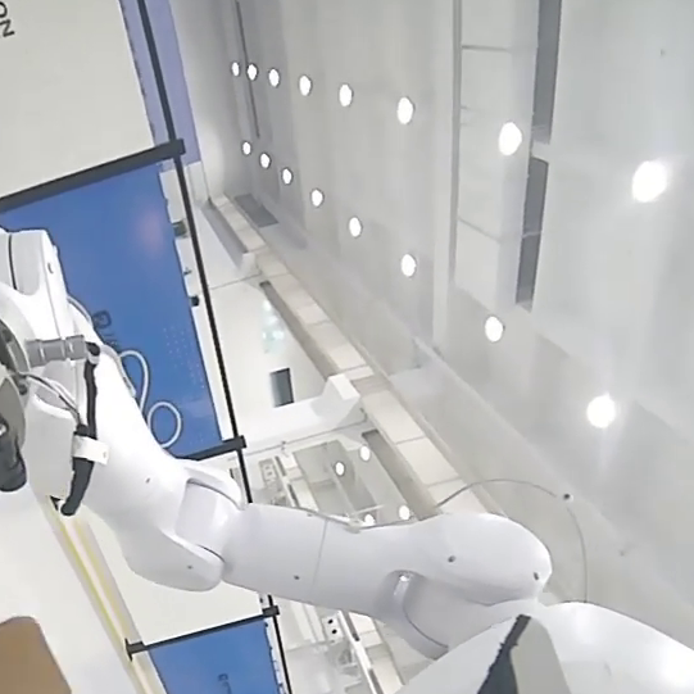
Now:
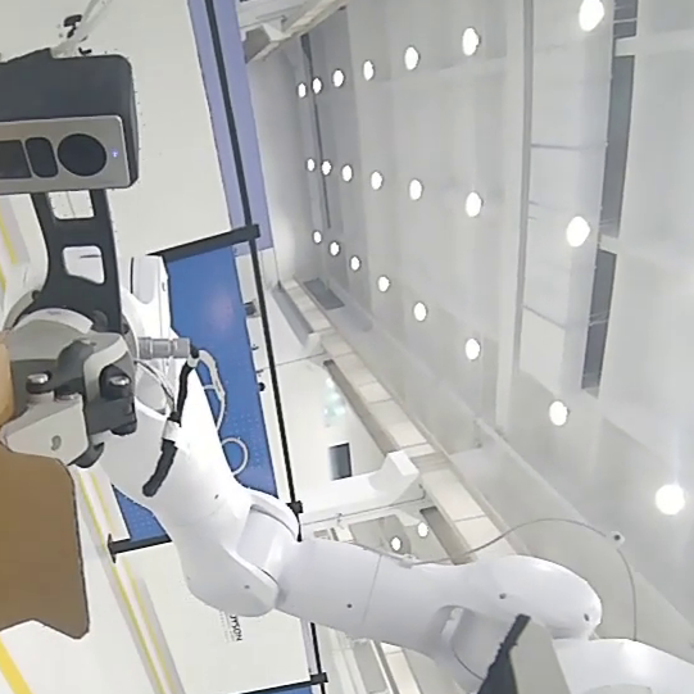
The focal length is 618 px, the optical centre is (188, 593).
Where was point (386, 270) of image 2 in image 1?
[319, 183]
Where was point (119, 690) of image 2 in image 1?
[74, 641]
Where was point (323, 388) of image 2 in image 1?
[260, 311]
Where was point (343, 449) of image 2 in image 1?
[283, 375]
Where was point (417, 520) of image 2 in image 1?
[359, 444]
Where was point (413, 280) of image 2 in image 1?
[347, 193]
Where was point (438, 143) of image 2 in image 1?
[366, 43]
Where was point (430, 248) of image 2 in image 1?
[362, 158]
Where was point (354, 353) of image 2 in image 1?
[290, 273]
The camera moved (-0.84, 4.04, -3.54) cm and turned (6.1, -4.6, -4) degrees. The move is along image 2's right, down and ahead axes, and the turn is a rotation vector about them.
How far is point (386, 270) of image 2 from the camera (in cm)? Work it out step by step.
In image 1: (319, 183)
Lens distortion: too large to triangulate
Depth ≈ 678.5 cm
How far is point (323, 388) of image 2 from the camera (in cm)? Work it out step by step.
In image 1: (260, 311)
Lens distortion: small
With the camera's turn undone = (260, 311) rotated by (-6.1, 4.6, 4) degrees = (324, 391)
Shift in y = 391 - 388 = 3 px, too small to triangulate
Depth ≈ 684.4 cm
